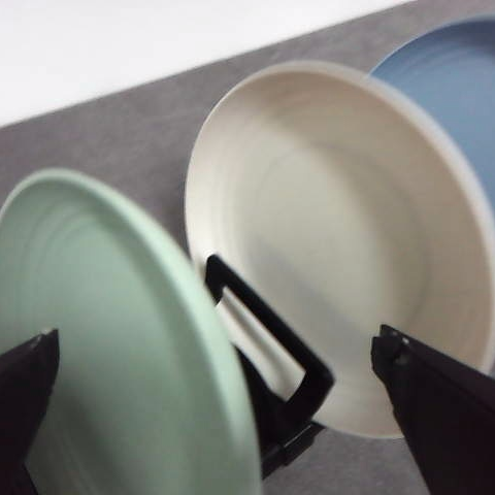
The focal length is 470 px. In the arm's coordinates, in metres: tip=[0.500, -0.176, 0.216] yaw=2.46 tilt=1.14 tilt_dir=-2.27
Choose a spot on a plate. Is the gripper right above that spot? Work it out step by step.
Plate: at (338, 200)
Spot straight below the gripper: (217, 382)
Gap right in the picture ≈ 0.067 m
Gap up in the picture ≈ 0.128 m
Picture right, in the arm's axes = (cos(yaw), sin(yaw)) = (cos(2.46), sin(2.46)) = (-0.777, 0.630)
Picture up, in the arm's axes = (-sin(yaw), cos(yaw)) = (-0.630, -0.777)
Move = gap right * picture right + gap up * picture up = 0.067 * (-0.777, 0.630) + 0.128 * (-0.630, -0.777) = (-0.133, -0.057) m
New position = tip + move = (0.500, -0.176) + (-0.133, -0.057) = (0.367, -0.233) m
Distance to move = sqrt((-0.133)^2 + (-0.057)^2) = 0.145 m
Lined up (within 0.02 m)? 0.145 >= 0.02, so no
